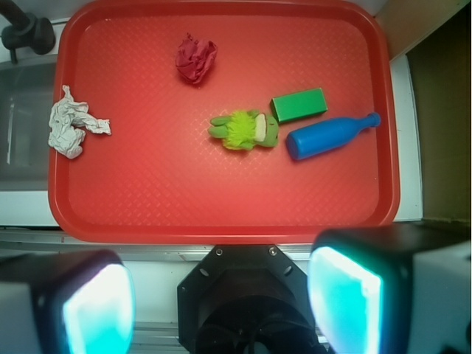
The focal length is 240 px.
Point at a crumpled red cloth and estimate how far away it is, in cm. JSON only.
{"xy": [197, 60], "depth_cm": 25.0}
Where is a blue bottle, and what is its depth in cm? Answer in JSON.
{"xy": [328, 136], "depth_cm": 26.2}
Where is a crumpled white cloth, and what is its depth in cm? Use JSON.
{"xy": [72, 125], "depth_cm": 26.4}
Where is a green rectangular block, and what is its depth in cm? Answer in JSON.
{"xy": [299, 105], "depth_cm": 27.3}
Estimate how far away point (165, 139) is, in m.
0.28
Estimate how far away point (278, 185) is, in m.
0.28
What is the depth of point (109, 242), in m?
0.26
